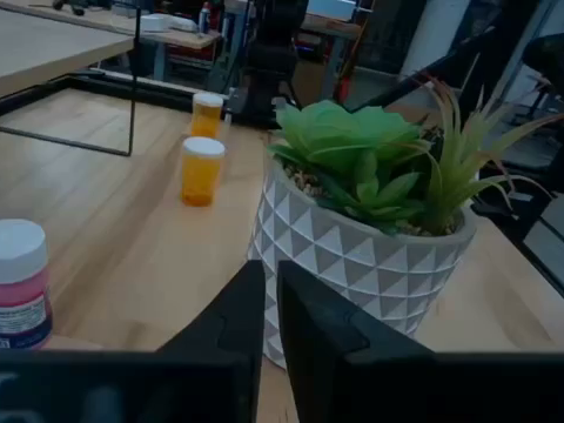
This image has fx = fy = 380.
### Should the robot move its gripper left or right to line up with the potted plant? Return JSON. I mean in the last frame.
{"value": "right"}

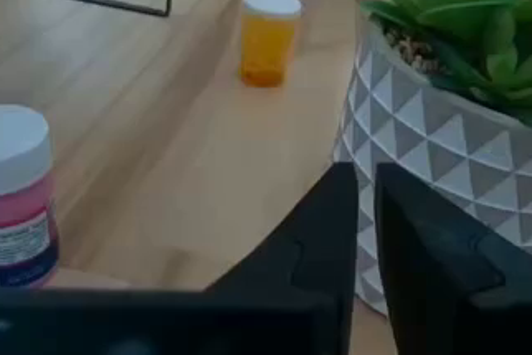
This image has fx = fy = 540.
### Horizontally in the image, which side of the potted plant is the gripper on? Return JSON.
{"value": "left"}

